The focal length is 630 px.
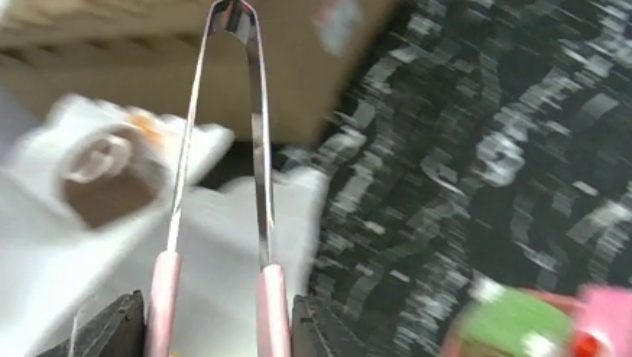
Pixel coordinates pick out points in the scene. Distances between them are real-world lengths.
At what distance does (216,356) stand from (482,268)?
7.42 inches

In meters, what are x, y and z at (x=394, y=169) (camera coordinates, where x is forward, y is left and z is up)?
(0.487, -0.057, 0.006)

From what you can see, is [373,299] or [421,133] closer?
[373,299]

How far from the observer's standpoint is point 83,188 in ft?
1.12

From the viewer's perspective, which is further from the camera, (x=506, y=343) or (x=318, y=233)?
(x=318, y=233)

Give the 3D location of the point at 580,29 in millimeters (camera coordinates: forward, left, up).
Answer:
(508, -198, 111)

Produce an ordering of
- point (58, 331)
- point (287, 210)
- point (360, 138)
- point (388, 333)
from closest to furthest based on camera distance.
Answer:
point (58, 331), point (388, 333), point (287, 210), point (360, 138)

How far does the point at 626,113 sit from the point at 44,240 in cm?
38.4

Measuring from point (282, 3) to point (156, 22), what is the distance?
0.09 m

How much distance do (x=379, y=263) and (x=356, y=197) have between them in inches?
2.66

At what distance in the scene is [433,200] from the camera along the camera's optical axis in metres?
0.45

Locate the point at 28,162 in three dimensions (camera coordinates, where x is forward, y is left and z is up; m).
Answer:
(0.428, 0.204, 0.012)

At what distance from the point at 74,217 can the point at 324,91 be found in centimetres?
24.5

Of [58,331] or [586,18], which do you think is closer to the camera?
[58,331]

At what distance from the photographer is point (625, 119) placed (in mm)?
434

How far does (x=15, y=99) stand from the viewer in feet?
2.34

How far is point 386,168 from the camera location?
0.49 meters

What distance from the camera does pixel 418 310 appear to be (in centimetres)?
39.7

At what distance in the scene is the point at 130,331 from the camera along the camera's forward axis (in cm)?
12.2

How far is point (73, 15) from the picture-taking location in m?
0.47

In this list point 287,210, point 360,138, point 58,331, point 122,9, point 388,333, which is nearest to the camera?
point 58,331

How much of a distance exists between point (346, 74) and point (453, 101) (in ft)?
0.34

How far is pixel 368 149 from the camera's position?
513 mm
